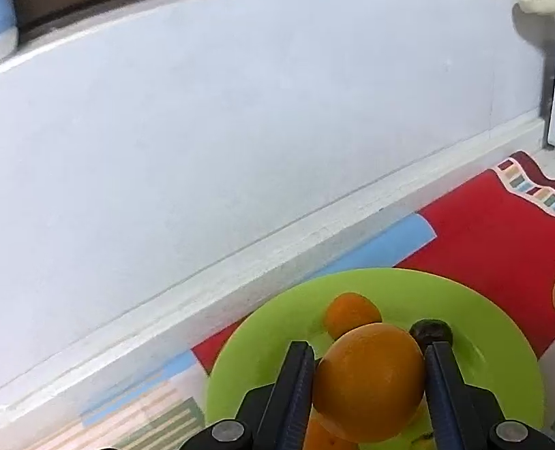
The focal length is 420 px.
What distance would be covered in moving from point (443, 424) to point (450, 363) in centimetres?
2.0

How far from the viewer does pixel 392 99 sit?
1.120 ft

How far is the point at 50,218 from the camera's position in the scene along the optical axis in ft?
0.761

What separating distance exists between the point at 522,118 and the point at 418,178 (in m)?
0.221

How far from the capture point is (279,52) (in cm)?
27.1

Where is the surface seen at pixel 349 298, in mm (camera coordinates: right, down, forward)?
(49, 51, 282)

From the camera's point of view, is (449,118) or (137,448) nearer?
(137,448)

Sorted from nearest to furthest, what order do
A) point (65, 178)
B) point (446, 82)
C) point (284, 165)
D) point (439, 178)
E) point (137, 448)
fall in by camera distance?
point (65, 178) → point (137, 448) → point (284, 165) → point (446, 82) → point (439, 178)

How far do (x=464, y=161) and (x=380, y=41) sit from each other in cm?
17.9

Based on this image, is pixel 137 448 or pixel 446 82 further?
pixel 446 82

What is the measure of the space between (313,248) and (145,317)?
5.68 inches

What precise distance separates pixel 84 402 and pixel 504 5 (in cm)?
54.7

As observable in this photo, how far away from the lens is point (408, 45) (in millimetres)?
325

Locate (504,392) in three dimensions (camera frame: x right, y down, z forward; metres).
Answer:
(0.139, 0.107, 0.220)

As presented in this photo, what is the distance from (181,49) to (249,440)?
0.735 feet

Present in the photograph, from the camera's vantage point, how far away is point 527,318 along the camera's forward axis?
277 millimetres

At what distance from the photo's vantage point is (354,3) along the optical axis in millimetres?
280

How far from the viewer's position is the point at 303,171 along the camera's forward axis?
324 mm

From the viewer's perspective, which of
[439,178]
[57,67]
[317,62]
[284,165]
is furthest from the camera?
[439,178]

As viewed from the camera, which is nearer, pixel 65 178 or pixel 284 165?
pixel 65 178

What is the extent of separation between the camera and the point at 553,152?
1.600 feet

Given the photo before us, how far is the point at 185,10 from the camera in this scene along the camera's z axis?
225mm

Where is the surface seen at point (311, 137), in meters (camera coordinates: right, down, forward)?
(0.024, -0.067, 0.314)
